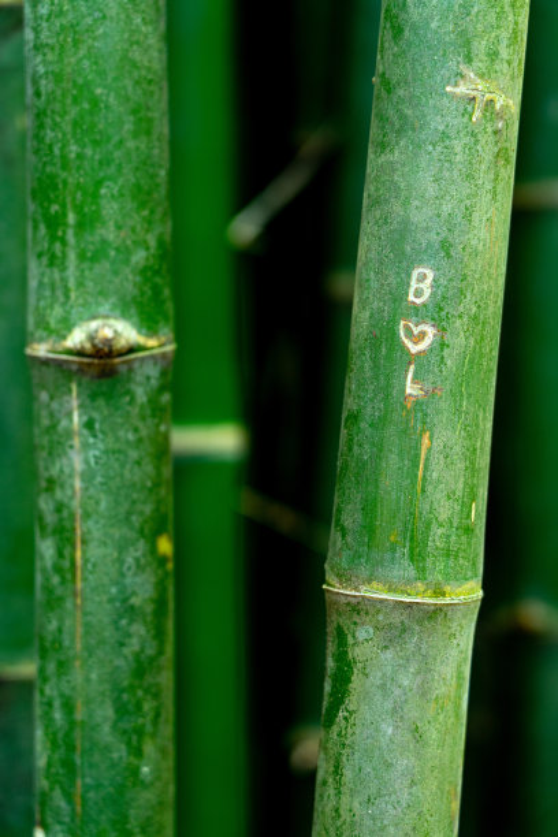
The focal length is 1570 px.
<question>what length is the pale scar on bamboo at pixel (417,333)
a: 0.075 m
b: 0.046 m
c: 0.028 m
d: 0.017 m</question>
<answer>a</answer>
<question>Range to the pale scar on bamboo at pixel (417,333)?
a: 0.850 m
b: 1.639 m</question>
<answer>a</answer>
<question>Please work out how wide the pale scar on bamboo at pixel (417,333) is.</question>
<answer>0.022 m.</answer>
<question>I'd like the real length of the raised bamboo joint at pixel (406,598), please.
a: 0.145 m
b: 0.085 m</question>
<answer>b</answer>
